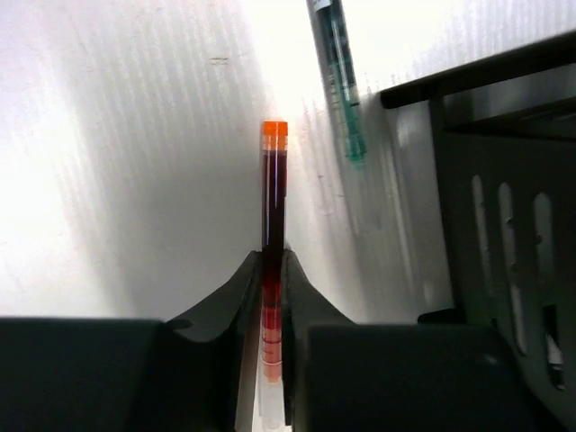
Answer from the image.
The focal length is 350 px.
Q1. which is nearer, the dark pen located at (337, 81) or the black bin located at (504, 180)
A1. black bin

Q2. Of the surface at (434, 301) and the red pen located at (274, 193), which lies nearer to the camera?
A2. red pen located at (274, 193)

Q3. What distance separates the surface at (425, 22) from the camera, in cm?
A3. 12.7

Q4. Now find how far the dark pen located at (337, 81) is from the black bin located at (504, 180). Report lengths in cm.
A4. 7.0

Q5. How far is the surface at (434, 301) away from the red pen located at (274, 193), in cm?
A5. 8.8

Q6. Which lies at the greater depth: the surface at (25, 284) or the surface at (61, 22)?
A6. surface at (25, 284)

